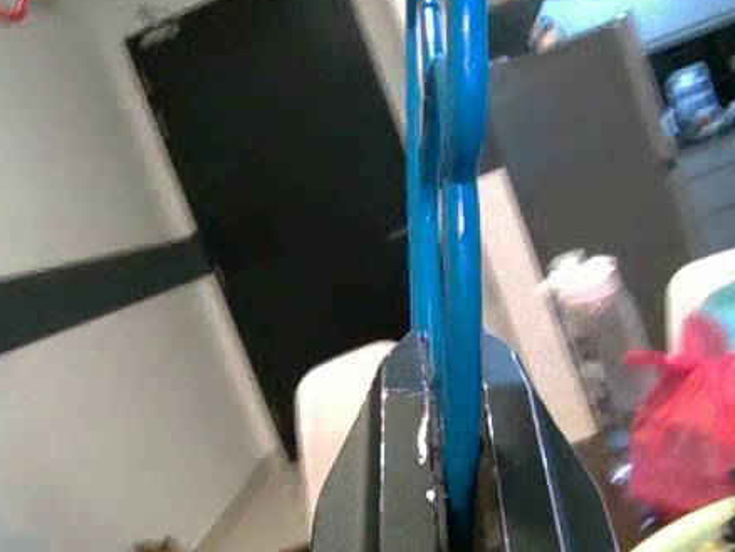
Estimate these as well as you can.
Looking at this photo, what's the depth of the surface at (445, 421)? Roughly is fine. 8 cm
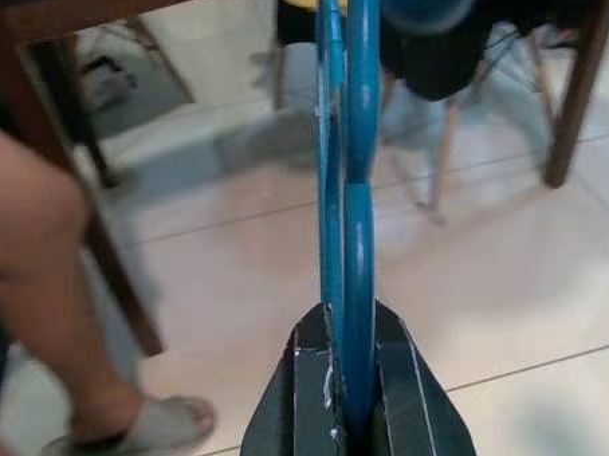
Looking at this photo, what's the depth of the surface at (14, 280)? Roughly is fine. 54 cm
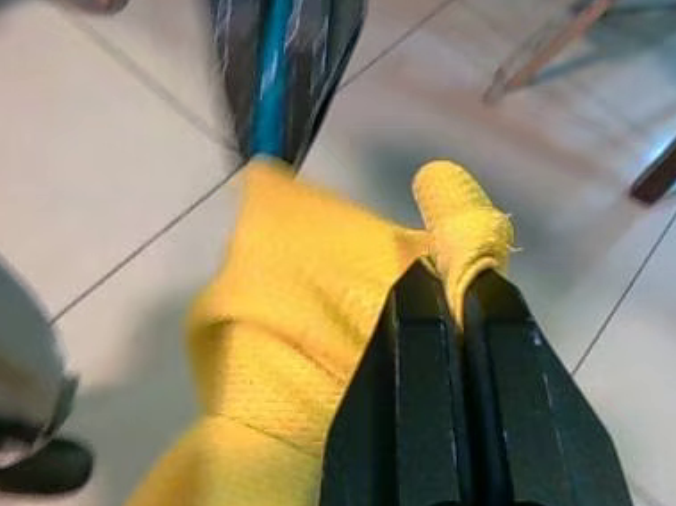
Looking at this photo, what's the depth of the surface at (125, 97)? Roughly is fine. 102 cm
